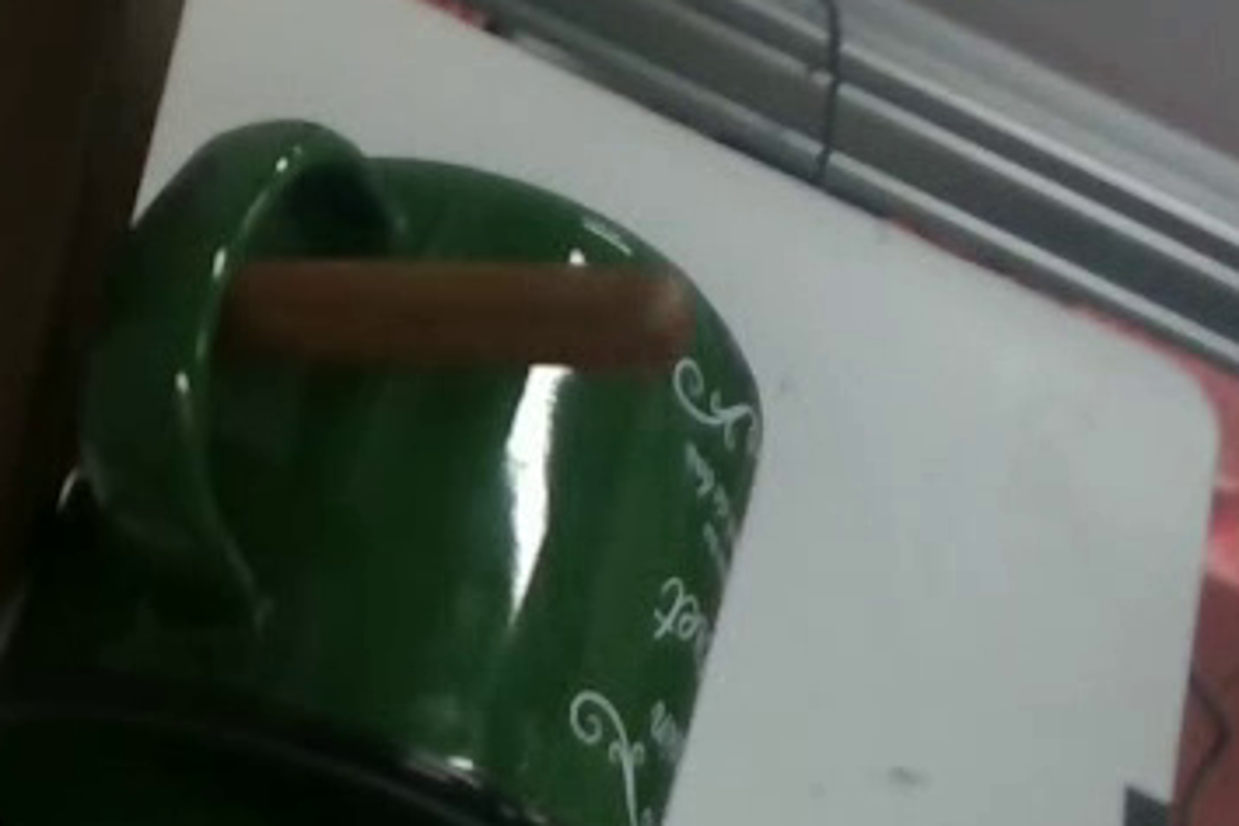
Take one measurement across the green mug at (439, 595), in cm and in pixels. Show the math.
Physical size ≈ 7.8 cm
Edges: (67, 493), (701, 667)
Size in the image = √((701 - 67)² + (667 - 493)²) = 657 px
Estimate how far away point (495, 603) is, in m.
0.228
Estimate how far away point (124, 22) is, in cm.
18.8
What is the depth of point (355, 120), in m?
0.702
